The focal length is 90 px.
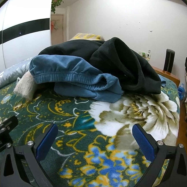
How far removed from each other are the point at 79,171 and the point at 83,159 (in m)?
0.020

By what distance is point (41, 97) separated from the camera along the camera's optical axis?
0.224m

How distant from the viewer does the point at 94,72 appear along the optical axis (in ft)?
0.678

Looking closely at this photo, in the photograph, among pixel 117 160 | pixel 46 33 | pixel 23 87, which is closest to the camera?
pixel 117 160

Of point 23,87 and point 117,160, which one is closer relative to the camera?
point 117,160

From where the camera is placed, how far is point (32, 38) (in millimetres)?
1110

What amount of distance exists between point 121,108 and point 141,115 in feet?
0.167

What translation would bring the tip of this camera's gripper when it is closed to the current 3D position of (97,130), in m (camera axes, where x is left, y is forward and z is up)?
(-0.004, 0.018, -0.018)

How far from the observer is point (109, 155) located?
10.5cm

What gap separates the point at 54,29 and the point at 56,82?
3.076 meters

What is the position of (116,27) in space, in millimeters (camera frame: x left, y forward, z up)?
(-461, 1438, 1387)

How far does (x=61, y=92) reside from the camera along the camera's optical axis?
22.3 centimetres

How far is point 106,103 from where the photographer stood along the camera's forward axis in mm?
205

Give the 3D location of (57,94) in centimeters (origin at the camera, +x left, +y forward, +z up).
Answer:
(9.9, 23.3, -0.2)

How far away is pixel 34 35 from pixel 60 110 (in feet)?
5.834

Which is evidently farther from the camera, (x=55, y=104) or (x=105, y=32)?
(x=105, y=32)

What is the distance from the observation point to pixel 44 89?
0.260m

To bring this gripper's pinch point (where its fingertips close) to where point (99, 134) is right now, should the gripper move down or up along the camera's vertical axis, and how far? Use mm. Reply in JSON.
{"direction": "down", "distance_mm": 23}

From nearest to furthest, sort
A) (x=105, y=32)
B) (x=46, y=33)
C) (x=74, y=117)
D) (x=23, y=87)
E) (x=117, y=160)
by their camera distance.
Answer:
1. (x=117, y=160)
2. (x=74, y=117)
3. (x=23, y=87)
4. (x=46, y=33)
5. (x=105, y=32)

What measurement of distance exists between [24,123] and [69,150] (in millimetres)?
126

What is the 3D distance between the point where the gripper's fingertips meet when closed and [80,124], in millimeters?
39

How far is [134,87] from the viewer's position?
198 millimetres

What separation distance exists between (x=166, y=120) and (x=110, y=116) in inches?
5.65

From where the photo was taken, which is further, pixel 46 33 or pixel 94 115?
pixel 46 33

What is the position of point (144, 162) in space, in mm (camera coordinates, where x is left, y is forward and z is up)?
(-79, 86, -104)

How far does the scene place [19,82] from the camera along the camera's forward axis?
19.9 cm

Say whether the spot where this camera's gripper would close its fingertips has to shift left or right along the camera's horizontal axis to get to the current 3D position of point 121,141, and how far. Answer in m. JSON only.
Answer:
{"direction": "right", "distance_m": 0.043}
